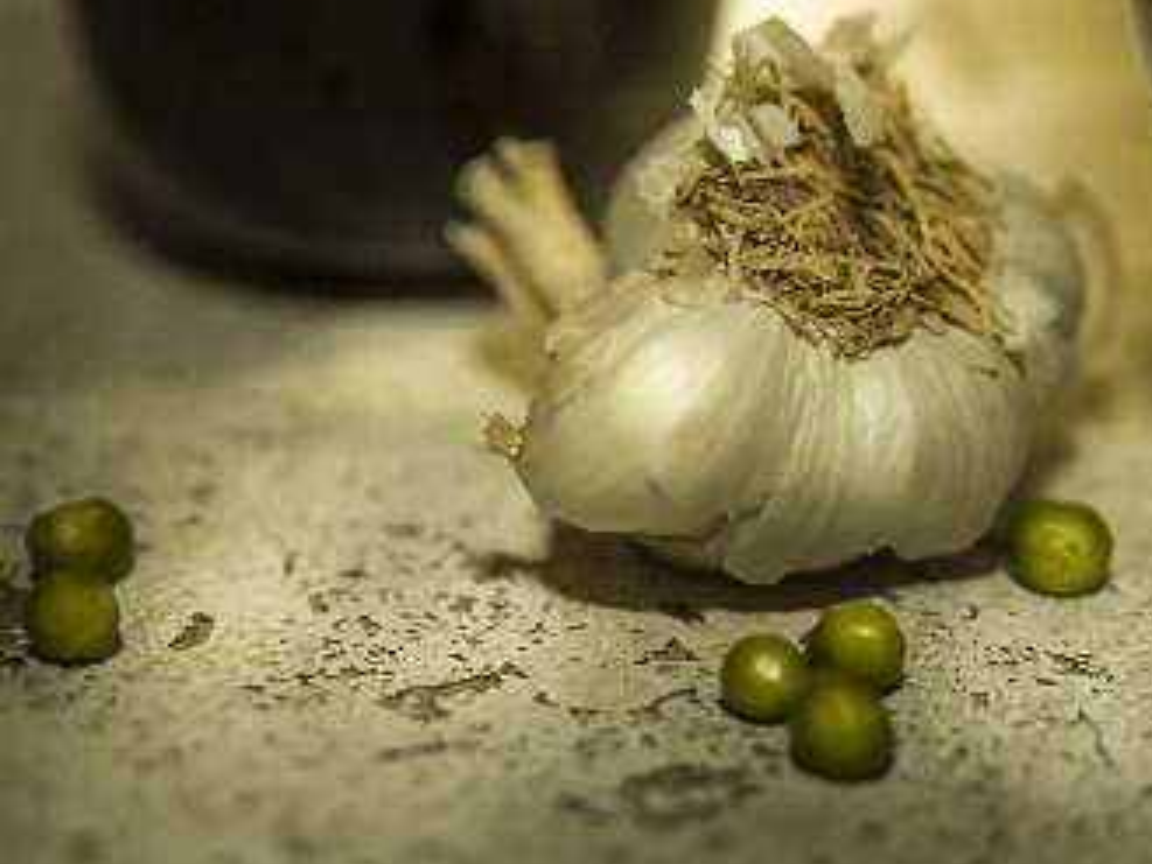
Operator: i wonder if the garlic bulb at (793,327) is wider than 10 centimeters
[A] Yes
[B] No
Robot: [B] No
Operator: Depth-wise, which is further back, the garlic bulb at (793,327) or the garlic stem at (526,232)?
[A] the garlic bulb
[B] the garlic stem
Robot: [B] the garlic stem
